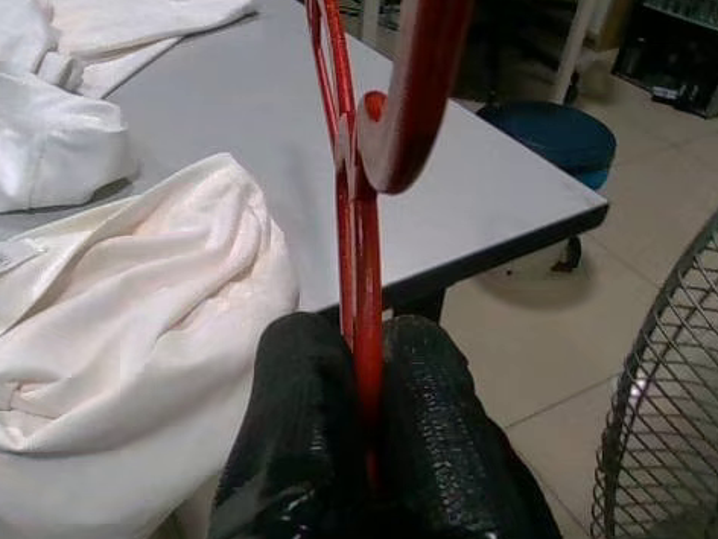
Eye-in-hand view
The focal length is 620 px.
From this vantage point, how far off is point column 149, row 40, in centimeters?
45.8 cm
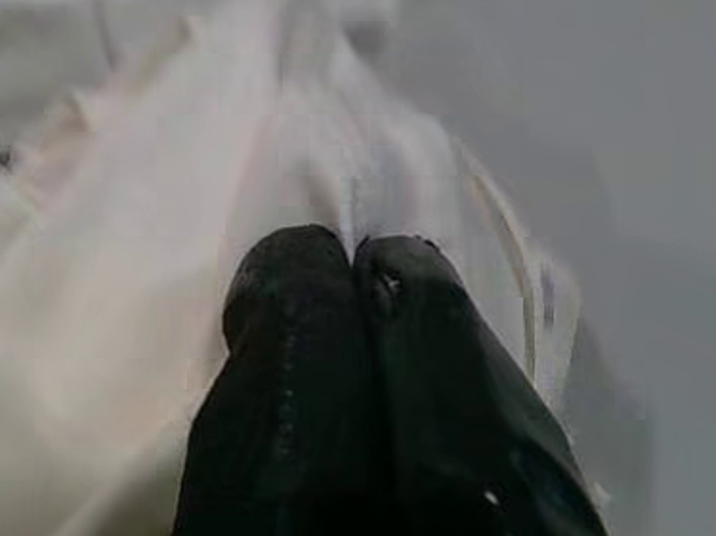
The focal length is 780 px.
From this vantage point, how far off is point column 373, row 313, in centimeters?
7.6 cm
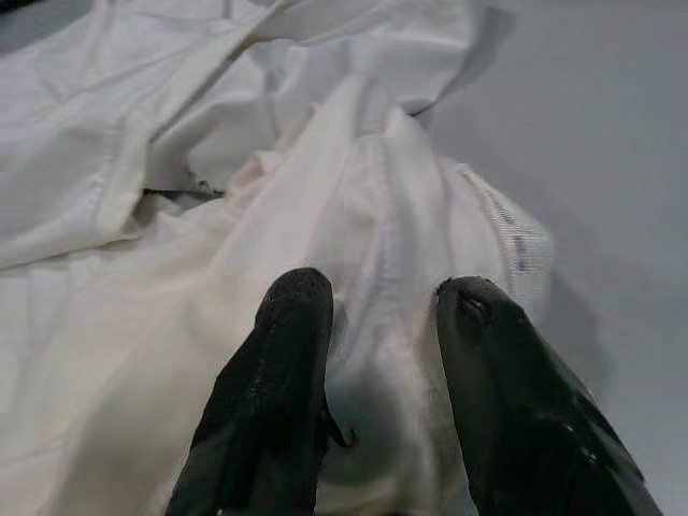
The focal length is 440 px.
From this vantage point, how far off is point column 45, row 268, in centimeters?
21.3 cm
